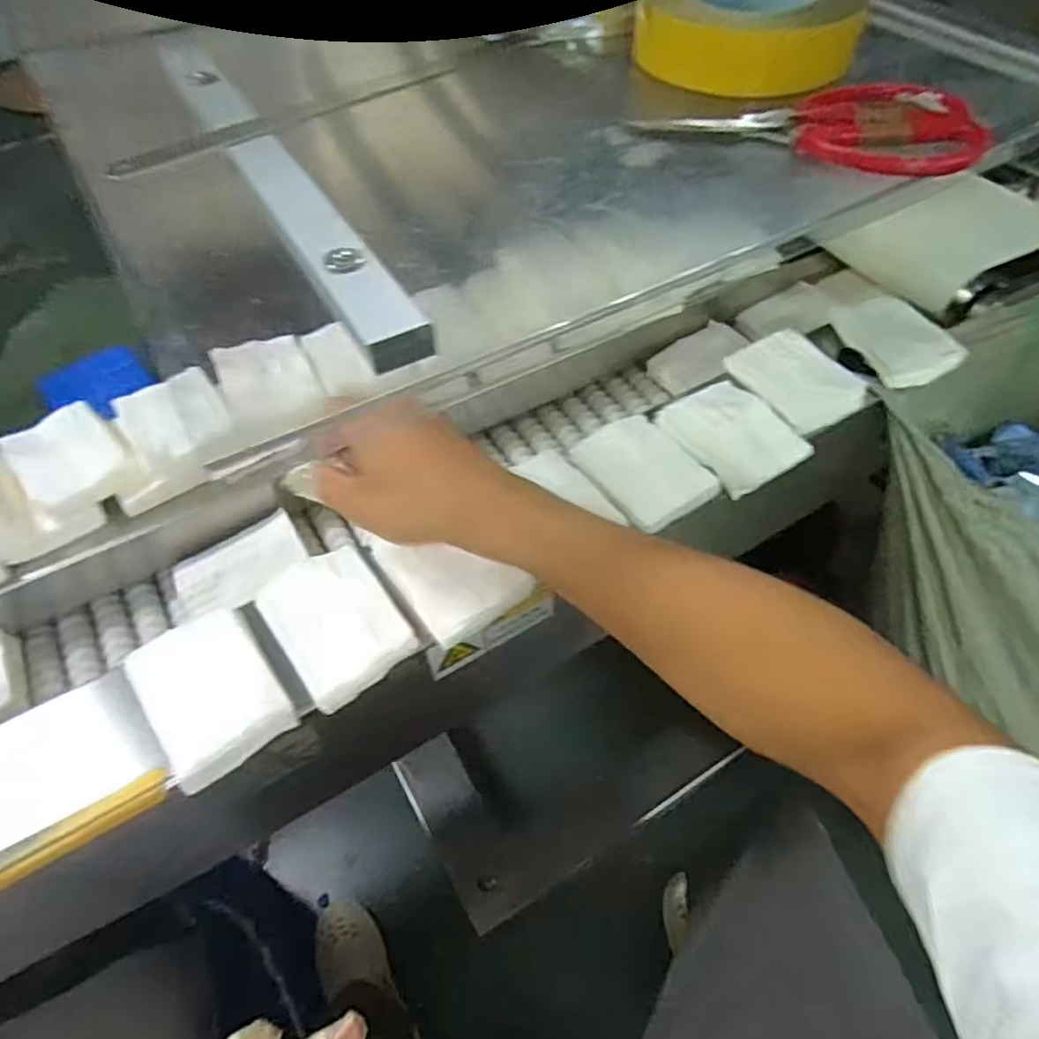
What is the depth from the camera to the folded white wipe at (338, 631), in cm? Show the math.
Edges: (289, 567), (374, 685)
True size parallel to the image plane ≈ 9.7 cm
Size in pixels = sqrt((374 - 289)^2 + (685 - 567)^2) = 145 px
Focal length ≈ 670 px
Distance = focal length * true size / size in pixels = 670 * 9.7 / 145 = 44.8 cm
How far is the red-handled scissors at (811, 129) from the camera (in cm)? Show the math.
Edges: (632, 129), (988, 129)
True size parallel to the image plane ≈ 21.0 cm
Size in pixels = 988 - 632 = 356 px
Distance = focal length * true size / size in pixels = 670 * 21.0 / 356 = 39.5 cm
